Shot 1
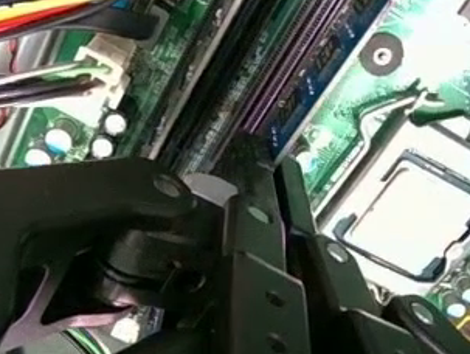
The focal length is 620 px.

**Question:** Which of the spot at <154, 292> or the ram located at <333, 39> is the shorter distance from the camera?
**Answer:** spot at <154, 292>

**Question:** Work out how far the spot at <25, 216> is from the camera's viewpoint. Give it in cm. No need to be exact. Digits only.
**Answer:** 9

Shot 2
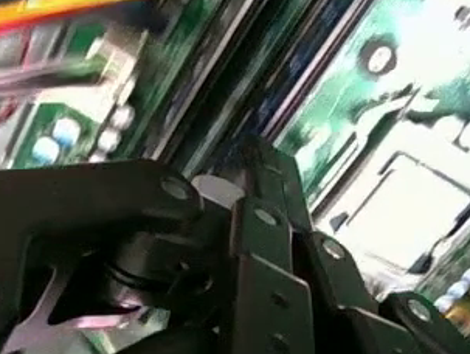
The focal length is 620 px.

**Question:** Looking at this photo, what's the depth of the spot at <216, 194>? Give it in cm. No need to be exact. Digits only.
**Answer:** 14

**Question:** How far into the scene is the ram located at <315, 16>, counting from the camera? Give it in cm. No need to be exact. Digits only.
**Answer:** 18

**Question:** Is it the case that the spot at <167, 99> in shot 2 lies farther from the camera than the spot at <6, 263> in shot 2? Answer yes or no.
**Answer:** yes

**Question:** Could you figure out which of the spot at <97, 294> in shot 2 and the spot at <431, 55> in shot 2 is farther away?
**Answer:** spot at <431, 55> in shot 2

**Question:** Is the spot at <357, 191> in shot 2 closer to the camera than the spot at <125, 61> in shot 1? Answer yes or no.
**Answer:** no

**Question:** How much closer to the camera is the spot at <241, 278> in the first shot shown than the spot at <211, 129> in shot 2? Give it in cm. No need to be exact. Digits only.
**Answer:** 9

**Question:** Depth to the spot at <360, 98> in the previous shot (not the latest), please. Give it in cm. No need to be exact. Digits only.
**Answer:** 18

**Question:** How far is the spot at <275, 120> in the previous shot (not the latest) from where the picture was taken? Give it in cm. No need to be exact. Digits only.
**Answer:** 18

